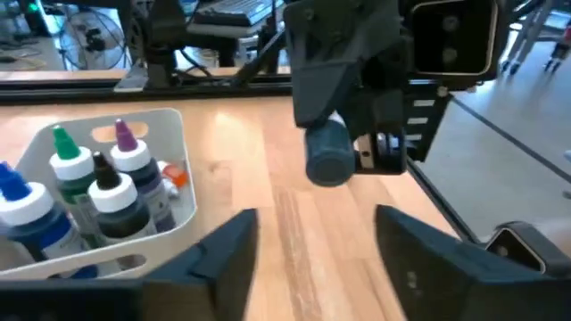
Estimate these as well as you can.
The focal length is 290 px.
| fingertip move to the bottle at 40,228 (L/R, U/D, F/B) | 17.6 cm to the left, then 5.1 cm down, then 6.8 cm forward |
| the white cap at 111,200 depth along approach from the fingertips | 7.8 cm |
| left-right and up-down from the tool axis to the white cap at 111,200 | 13.0 cm to the left, then 3.4 cm down |
